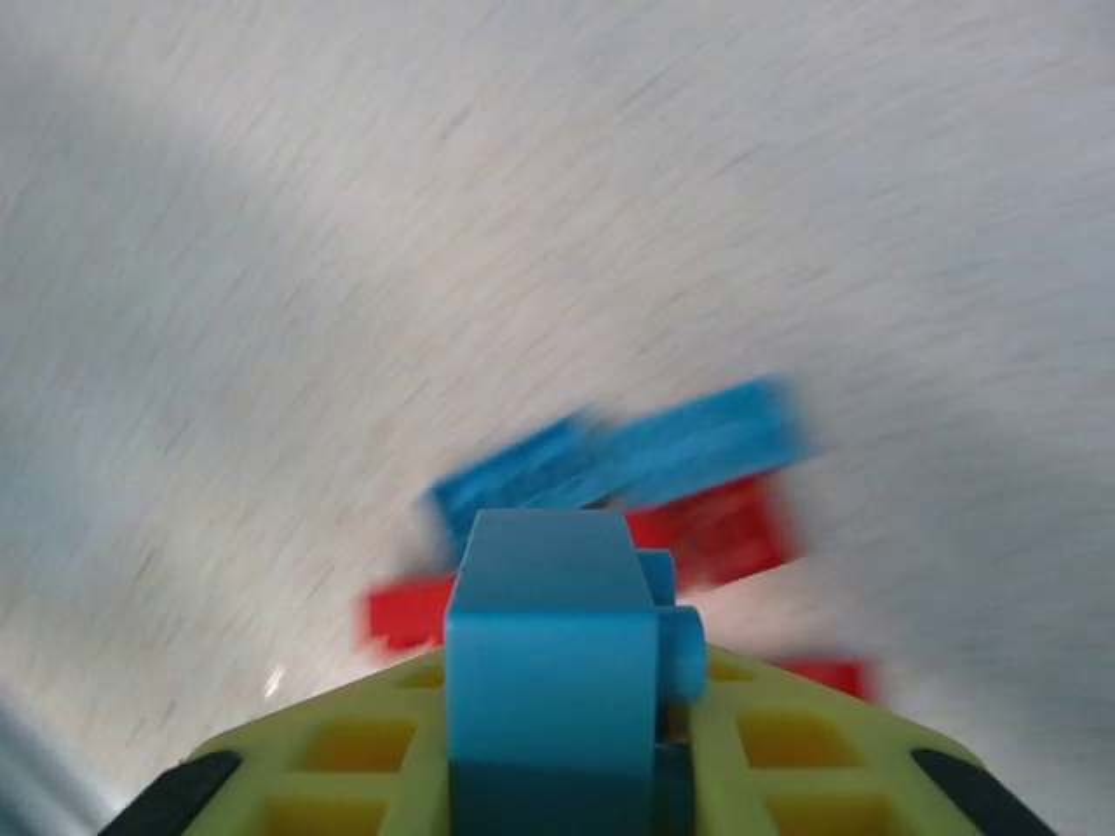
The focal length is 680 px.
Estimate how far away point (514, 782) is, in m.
0.064
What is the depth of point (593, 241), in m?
0.284
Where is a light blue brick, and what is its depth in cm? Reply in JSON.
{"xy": [570, 640], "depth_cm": 6.2}
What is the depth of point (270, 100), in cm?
31.9
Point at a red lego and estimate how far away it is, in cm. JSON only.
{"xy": [722, 532], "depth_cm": 22.6}
